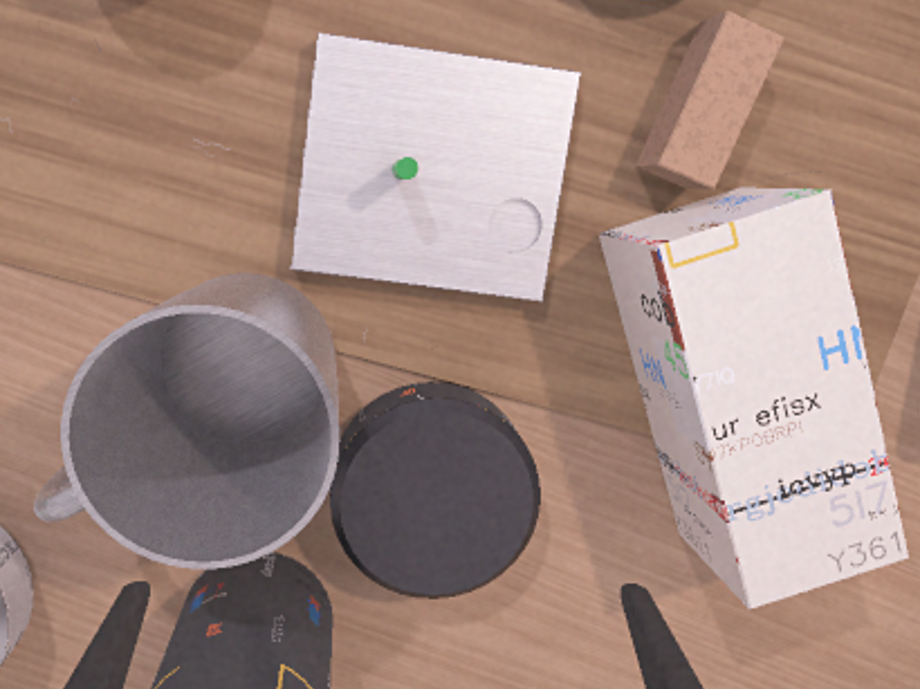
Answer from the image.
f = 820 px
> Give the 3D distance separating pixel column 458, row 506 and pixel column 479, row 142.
14 cm
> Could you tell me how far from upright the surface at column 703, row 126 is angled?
90°
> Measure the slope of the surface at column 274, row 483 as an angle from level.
88°
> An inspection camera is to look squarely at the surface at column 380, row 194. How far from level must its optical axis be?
90°
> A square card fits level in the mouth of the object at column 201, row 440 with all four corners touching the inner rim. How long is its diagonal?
8 cm
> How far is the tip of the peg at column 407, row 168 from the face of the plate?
3 cm
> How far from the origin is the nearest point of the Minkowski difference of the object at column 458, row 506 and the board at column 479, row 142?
4 cm
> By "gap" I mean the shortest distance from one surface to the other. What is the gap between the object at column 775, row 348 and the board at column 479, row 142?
2 cm
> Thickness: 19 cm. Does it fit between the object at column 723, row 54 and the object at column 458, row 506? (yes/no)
No
